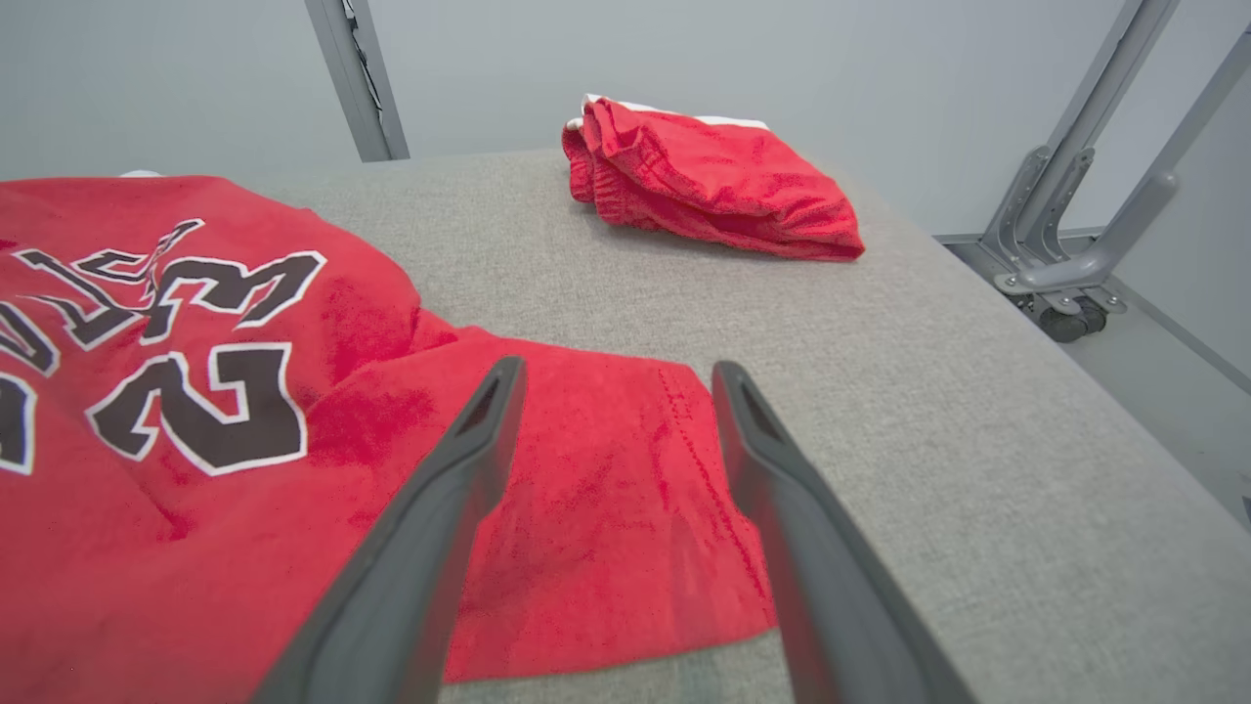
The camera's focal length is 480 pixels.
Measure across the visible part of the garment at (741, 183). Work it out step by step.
Real size ≈ 17.6 cm
Opposite edges: (565, 151), (849, 203)
Size in the image = √((849 - 565)² + (203 - 151)²) = 289 px
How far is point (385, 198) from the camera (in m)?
0.30
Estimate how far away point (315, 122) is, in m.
0.57
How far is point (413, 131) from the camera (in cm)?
60.0
